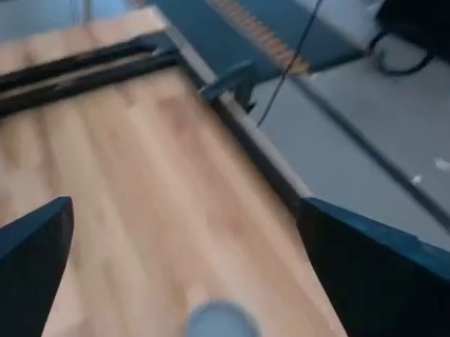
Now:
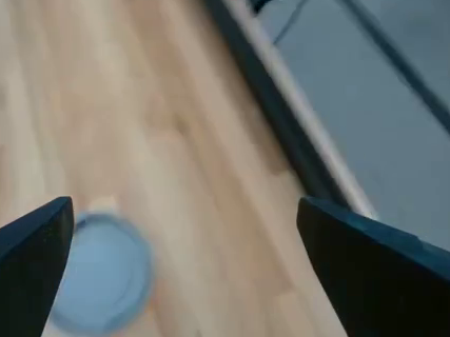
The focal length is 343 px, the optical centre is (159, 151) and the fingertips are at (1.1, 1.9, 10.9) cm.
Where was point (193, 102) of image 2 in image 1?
[241, 209]
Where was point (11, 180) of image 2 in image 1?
[123, 284]
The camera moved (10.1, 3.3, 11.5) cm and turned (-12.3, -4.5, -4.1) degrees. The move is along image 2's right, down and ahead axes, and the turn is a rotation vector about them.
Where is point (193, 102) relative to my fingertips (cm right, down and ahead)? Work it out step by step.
Match in image 1: (241, 209)
Lens distortion: small
Corrected for the turn = (241, 209) rotated by (12.3, 4.5, 4.1) degrees = (267, 142)
Parallax in x = 267 - 193 = 74 px
Pixels from centre = 267 - 159 = 108 px
Depth = (focal length * move right - pixels from centre * move ahead) / parallax = (343 * 10.1 - 108 * 11.5) / 74 = (3464.3 - 1242) / 74 = 2222.3 / 74 = 30.0 cm
Right of the camera = (x - centre x) * depth / focal length = (193 - 159) * 30.0 / 343 = 3.0 cm
Down from the camera = (y - centre y) * depth / focal length = (102 - 151) * 30.0 / 343 = -4.3 cm
Offset = (right, down, depth) - fingertips = (3.0, -4.3, 30.0) - (1.1, 1.9, 10.9) = (1.9, -6.2, 19.1) cm
Between the fingers? no
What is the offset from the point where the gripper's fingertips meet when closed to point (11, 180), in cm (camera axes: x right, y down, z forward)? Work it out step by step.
Match in image 1: (123, 284)
Lens distortion: small
Corrected for the turn = (123, 284) rotated by (12.3, 4.5, 4.1) degrees = (145, 202)
Parallax in x = 145 - 11 = 134 px
Pixels from centre = 145 - 159 = -14 px
Depth = (focal length * move right - pixels from centre * move ahead) / parallax = (343 * 10.1 - (-14) * 11.5) / 134 = (3464.3 - (-161)) / 134 = 3625.3 / 134 = 27.1 cm
Right of the camera ~ -11.8 cm
Down from the camera ~ 2.3 cm
Offset = (right, down, depth) - fingertips = (-11.8, 2.3, 27.1) - (1.1, 1.9, 10.9) = (-12.9, 0.4, 16.2) cm
Between the fingers? no
